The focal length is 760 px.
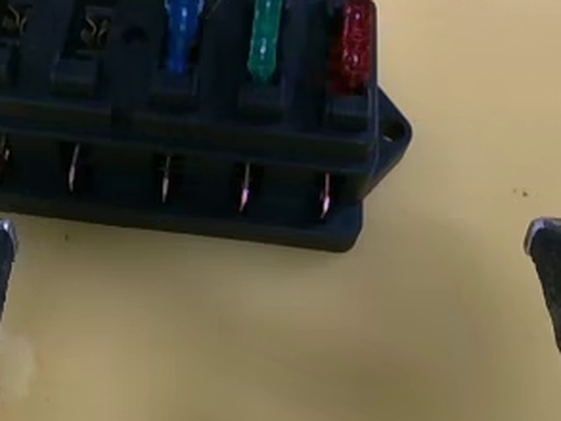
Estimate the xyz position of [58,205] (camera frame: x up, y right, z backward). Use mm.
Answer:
(1, -42, -137)

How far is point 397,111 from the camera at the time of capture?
0.493ft

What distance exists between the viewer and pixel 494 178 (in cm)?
15.9

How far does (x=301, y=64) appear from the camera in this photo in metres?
0.133

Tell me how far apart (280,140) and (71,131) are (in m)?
0.036

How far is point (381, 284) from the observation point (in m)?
0.145

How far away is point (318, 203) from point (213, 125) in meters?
0.027

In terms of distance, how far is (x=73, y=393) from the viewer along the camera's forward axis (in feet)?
0.411

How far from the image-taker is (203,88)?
0.419 feet

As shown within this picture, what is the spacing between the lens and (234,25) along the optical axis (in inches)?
5.31

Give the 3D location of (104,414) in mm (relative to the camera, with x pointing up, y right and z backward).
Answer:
(-34, -30, -124)

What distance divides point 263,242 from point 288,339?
1.9 cm

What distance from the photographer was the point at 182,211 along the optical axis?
138 millimetres

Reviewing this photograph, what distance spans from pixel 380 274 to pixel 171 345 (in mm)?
42

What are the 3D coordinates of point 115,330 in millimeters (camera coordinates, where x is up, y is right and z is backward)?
(-21, -30, -133)

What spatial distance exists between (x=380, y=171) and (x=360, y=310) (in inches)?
1.06

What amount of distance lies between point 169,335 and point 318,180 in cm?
3.9

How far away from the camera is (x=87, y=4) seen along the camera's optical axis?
5.31 inches
